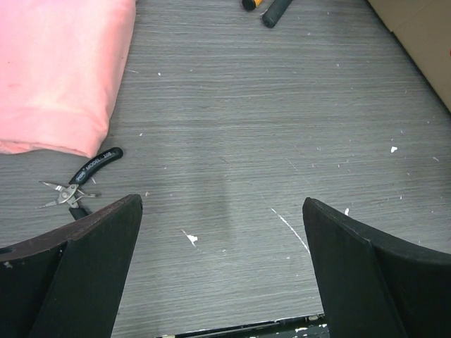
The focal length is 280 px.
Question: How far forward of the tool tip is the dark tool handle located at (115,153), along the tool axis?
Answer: About 0.113 metres.

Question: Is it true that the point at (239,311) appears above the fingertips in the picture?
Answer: No.

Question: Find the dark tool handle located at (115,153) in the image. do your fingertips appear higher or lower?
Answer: Lower.

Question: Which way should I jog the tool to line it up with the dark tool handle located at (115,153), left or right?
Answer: Left.

